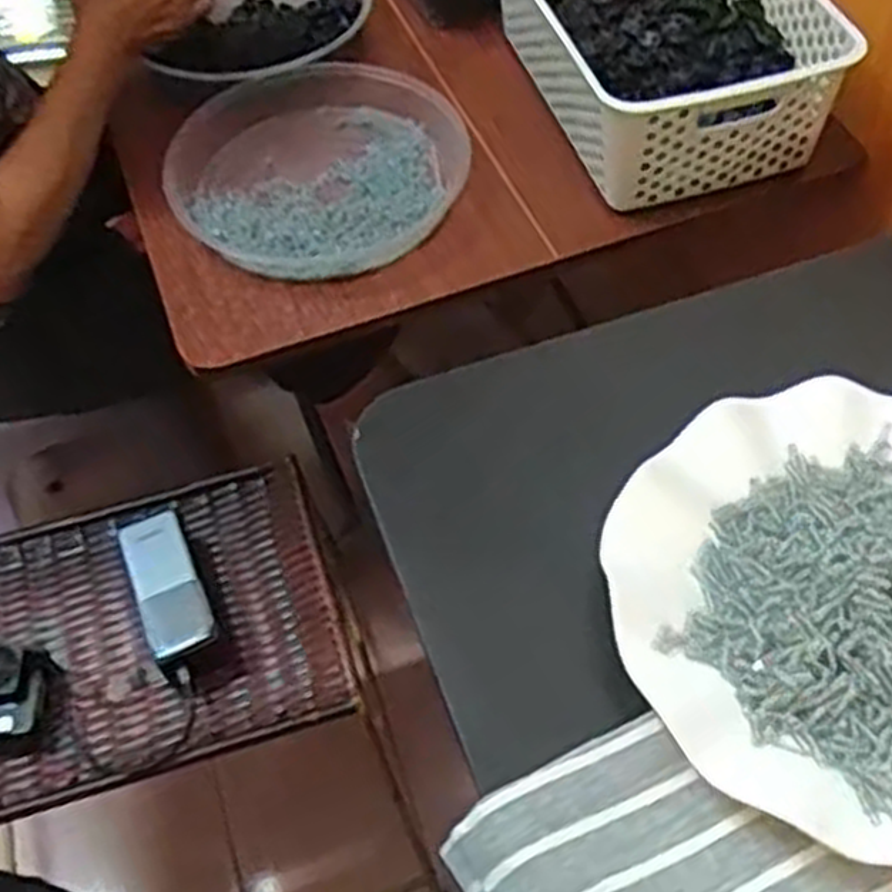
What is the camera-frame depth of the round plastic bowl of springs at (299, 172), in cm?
86.2
